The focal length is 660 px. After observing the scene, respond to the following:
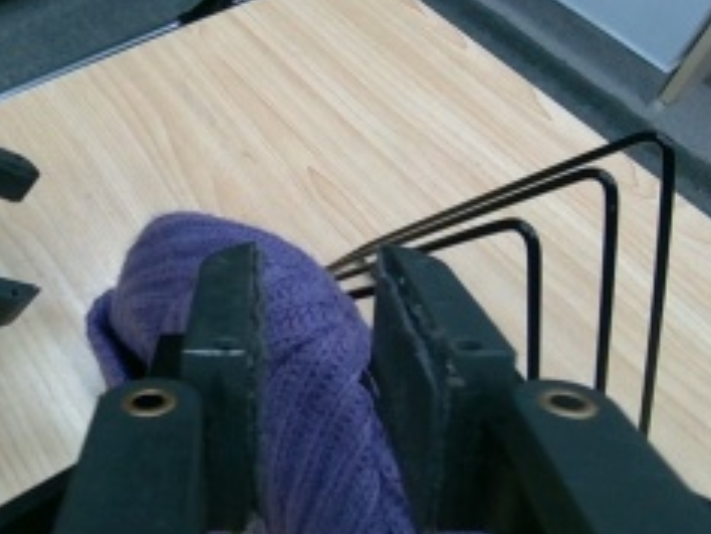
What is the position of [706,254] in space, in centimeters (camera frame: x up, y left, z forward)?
(0.7, -20.1, 41.2)

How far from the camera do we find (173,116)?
0.408 metres

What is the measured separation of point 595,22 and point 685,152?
1.057 ft

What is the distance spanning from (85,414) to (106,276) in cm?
7.8

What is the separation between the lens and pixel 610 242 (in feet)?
0.618

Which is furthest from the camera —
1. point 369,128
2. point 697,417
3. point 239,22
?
point 239,22

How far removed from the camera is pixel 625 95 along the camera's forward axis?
55.20 inches

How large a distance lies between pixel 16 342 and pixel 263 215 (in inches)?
5.92

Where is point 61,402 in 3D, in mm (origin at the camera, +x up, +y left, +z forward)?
(-65, 140, 296)

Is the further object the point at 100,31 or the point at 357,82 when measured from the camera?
the point at 100,31

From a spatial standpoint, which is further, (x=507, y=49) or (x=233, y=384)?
(x=507, y=49)

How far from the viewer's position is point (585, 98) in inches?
54.97

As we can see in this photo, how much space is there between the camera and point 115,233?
1.158ft

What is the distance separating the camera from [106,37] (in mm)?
1303

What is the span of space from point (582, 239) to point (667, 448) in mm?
122

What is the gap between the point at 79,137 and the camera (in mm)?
387

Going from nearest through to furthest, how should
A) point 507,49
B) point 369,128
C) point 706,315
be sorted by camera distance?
point 706,315, point 369,128, point 507,49

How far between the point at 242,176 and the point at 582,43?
1250 mm

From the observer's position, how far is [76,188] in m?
0.366

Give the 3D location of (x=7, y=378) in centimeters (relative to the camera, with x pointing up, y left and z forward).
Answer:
(-5.4, 16.8, 29.7)

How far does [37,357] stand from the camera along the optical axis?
30.5 centimetres

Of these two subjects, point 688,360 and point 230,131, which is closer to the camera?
point 688,360

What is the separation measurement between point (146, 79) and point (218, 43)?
6.2 cm
